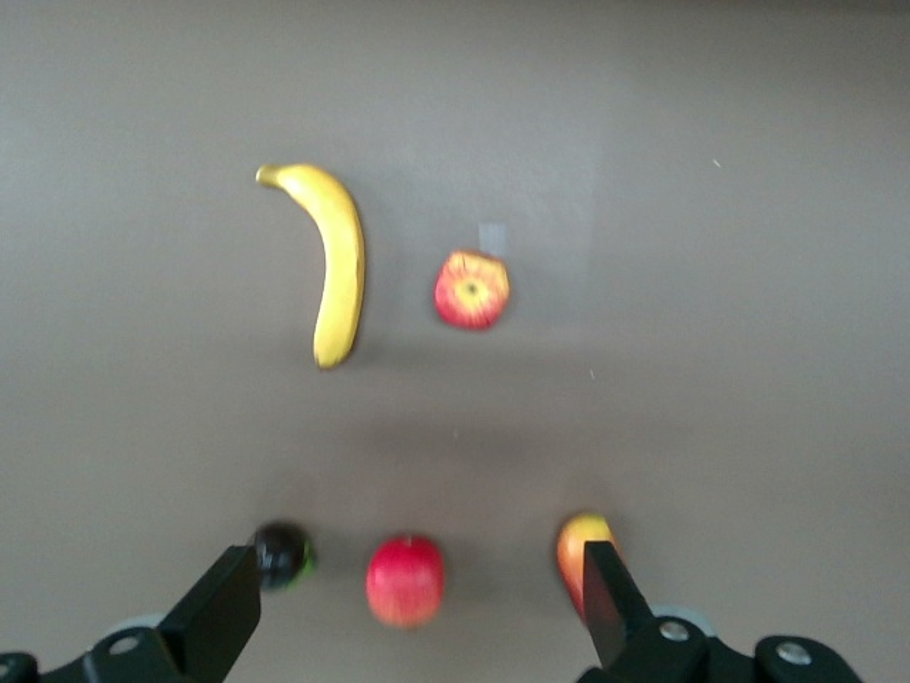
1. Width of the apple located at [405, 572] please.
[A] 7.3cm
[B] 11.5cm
A
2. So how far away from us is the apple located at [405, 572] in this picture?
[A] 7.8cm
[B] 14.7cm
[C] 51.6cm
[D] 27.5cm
C
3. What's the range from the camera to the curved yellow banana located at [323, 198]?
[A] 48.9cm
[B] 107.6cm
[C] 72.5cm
A
